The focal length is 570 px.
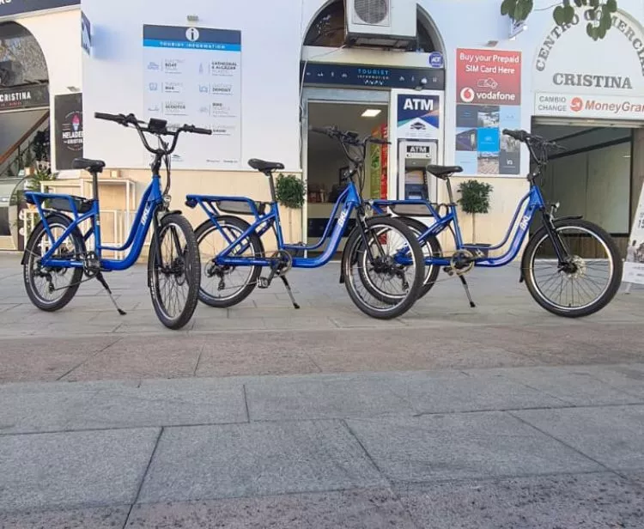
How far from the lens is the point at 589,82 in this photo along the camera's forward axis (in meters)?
11.0

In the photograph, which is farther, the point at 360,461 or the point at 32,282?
the point at 32,282

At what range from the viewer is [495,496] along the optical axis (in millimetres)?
1929

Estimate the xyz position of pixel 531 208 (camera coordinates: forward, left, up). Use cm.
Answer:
(535, -197, 53)

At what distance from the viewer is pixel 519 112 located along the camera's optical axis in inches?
422

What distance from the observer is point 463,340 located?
4.32 m

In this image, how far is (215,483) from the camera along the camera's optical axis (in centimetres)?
200

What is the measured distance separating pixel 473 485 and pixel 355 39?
9296 millimetres

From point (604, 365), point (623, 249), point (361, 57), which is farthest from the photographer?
point (623, 249)

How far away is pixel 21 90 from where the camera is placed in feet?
39.6

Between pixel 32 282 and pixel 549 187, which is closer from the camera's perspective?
pixel 32 282

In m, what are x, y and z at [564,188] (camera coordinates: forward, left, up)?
(16.66, -7.08, 2.22)

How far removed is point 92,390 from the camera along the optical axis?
3.05 m

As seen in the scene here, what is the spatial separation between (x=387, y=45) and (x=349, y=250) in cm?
638

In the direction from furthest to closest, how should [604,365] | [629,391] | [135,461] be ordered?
[604,365], [629,391], [135,461]

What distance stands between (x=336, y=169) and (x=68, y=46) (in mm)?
8125

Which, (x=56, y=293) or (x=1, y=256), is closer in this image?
(x=56, y=293)

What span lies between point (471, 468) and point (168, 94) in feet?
30.0

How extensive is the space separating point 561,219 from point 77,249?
442 centimetres

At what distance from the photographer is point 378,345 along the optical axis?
414 centimetres

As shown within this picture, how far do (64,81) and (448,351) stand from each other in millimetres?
9733

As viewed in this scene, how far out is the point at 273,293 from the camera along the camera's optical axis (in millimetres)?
6875

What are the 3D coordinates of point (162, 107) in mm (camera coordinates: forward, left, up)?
(9883, 2759, 2714)
